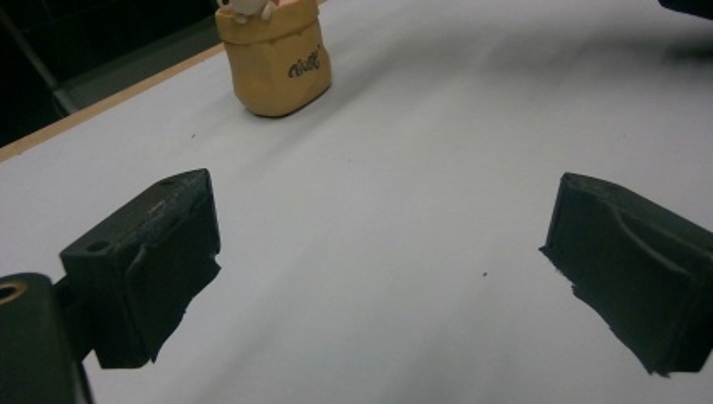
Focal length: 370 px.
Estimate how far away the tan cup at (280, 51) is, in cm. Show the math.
Real span ≈ 7.3 cm
Edges: (229, 63), (321, 43)
Span in the image = √((321 − 229)² + (63 − 43)²) = 94 px
Depth = focal length × real span ÷ span in the image = 370 × 7.3 ÷ 94 = 28.7 cm
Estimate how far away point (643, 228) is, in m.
0.066
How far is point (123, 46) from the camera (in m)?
1.488
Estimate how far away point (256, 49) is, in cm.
26.3
